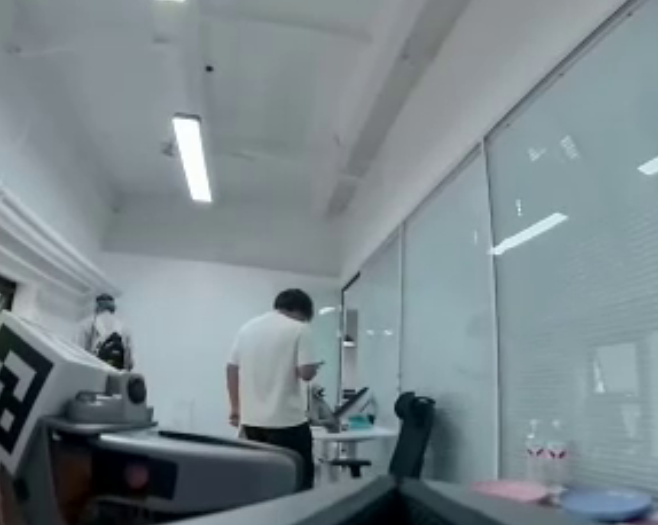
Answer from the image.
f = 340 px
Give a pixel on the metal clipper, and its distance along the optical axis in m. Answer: This photo doesn't show any metal clipper.
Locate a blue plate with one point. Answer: [606, 503]
